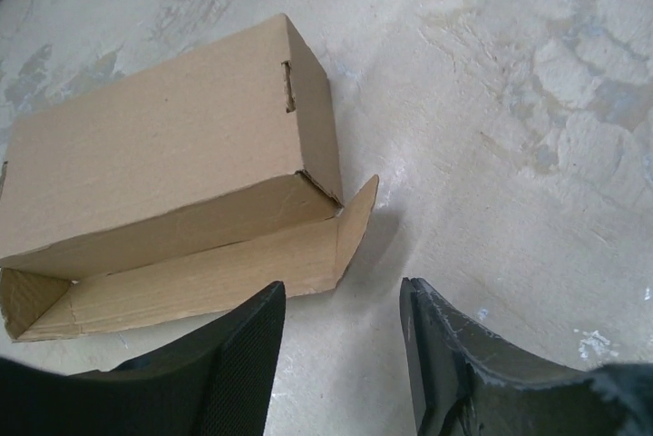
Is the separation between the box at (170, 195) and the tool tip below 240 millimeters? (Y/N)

Y

